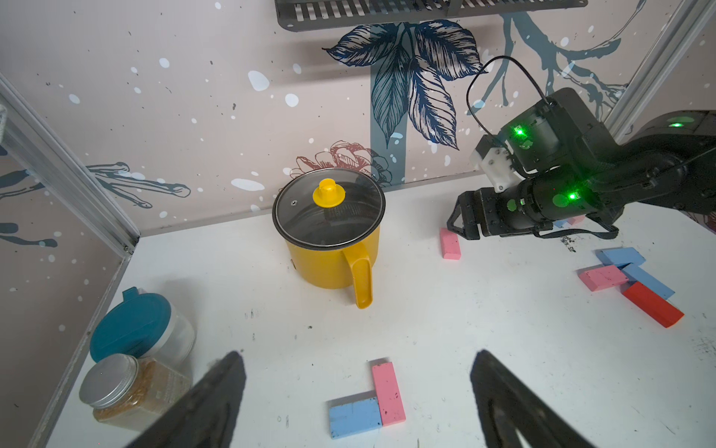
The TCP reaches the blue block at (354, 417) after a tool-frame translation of 0.002 meters left, 0.242 meters down and 0.104 meters forward.
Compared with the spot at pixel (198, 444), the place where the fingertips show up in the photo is higher.
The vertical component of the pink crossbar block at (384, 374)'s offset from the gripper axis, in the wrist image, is 0.227 meters down.
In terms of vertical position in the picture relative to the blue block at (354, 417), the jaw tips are further up.
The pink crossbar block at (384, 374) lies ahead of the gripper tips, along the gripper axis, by 0.144 meters.
